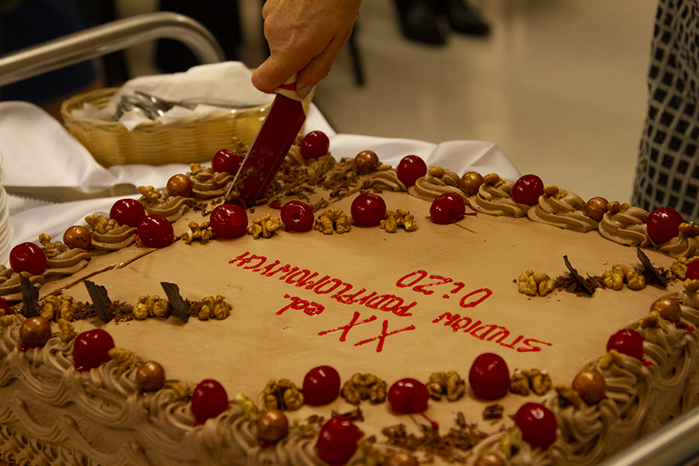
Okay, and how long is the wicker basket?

around 21.2 cm

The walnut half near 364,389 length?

around 2.6 cm

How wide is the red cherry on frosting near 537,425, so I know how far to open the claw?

around 2.0 cm

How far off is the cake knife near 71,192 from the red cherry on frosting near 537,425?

around 49.7 cm

